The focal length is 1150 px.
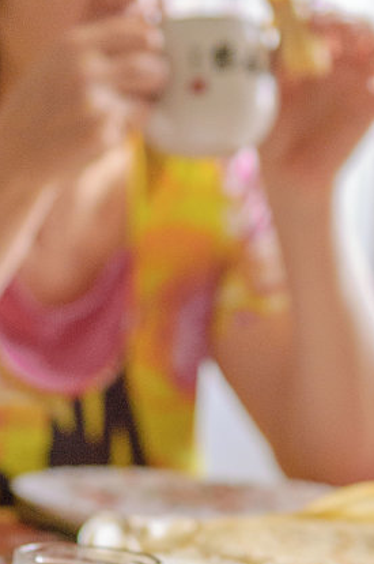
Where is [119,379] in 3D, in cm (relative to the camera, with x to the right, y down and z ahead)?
(-9, 13, 148)

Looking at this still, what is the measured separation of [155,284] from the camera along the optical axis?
60.9 inches

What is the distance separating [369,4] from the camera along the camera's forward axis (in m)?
2.96

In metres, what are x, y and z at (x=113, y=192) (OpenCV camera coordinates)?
(-0.10, -0.12, 1.56)

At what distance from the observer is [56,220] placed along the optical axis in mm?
1513

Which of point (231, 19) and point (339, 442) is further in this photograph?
point (339, 442)

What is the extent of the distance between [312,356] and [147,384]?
0.77 feet

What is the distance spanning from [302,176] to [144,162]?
0.95ft

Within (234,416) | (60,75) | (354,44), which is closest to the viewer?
(60,75)

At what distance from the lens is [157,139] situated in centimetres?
118

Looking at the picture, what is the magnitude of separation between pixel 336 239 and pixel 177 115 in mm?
322

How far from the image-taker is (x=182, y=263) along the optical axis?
1.56 metres

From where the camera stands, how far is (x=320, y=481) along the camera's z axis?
1.37 meters

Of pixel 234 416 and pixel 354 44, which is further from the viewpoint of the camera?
pixel 234 416

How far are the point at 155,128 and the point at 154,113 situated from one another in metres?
0.02

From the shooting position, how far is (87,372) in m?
1.43

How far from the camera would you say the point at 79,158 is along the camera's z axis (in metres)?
1.07

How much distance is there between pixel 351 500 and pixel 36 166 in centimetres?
41

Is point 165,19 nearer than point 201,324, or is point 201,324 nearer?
point 165,19

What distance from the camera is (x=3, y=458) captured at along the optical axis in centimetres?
134

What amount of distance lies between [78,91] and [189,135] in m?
0.15

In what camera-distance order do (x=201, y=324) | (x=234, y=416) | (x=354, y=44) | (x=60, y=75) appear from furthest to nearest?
(x=234, y=416)
(x=201, y=324)
(x=354, y=44)
(x=60, y=75)

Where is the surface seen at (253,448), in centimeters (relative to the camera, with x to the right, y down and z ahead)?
(16, 39, 272)
